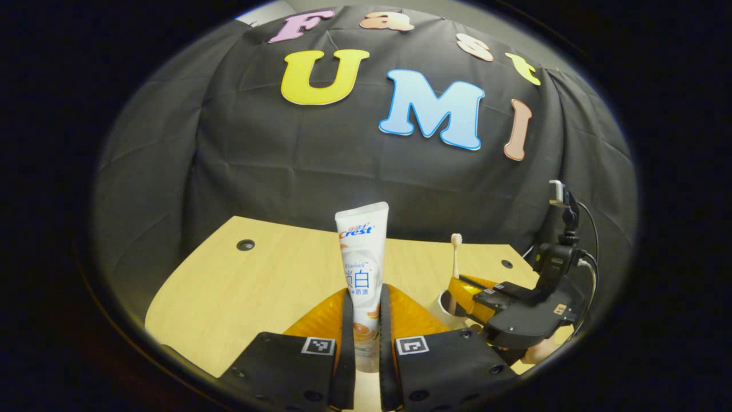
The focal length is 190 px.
i need the depth for the counter near (257,286)
33.9 cm.
What is the distance between the camera and the spot at (310,282)?
40.0 cm.
I'd like to know the distance between the spot at (305,157) and the counter near (257,286).
54.3 cm.
How far away from the viewer does the spot at (327,241) sit?
59.3 cm.
Report the depth value at the spot at (438,125).
59.3 cm.
Give me the depth of the spot at (447,331).
6.4 cm.
